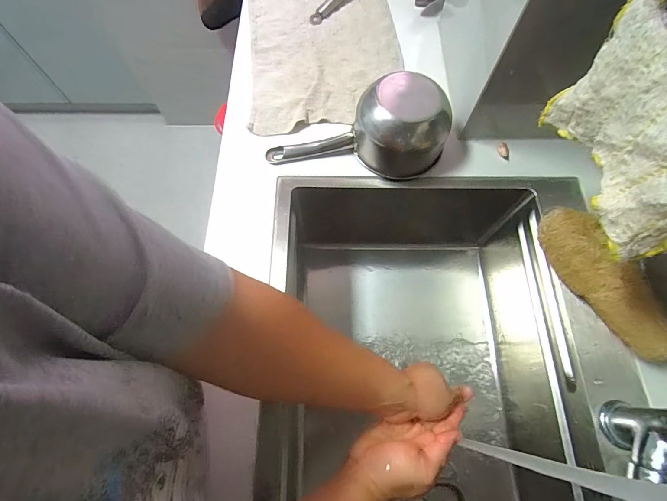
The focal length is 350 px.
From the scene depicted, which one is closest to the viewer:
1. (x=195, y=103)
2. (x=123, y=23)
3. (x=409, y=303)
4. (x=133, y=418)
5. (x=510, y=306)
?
(x=133, y=418)

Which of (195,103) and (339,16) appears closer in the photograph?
(339,16)

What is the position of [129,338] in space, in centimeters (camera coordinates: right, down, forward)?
(-11.9, 5.1, 20.1)

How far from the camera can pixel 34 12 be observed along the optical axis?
1150 mm

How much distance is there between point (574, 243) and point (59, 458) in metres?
0.500

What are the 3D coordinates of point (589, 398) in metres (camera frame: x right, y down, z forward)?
(0.308, 0.178, 0.417)

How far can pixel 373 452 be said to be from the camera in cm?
33.2

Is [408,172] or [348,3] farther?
[348,3]

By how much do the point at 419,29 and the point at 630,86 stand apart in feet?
1.599

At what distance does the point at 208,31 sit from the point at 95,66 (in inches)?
20.43

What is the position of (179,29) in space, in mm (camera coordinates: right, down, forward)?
(-521, -747, 1173)

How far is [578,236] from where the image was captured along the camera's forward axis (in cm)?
41.8

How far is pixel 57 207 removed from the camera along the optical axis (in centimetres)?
16.5

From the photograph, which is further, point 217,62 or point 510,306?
point 217,62

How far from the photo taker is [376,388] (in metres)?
0.338

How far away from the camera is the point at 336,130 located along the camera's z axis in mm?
551

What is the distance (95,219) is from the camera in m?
0.182

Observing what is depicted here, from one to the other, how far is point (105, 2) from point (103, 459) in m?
1.426

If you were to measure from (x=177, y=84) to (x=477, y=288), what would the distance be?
4.463 feet

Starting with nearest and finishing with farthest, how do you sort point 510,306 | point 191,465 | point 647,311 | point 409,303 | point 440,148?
point 191,465
point 647,311
point 440,148
point 510,306
point 409,303

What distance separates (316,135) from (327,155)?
4.4 centimetres

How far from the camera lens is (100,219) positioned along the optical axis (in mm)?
185

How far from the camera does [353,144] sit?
0.519 meters
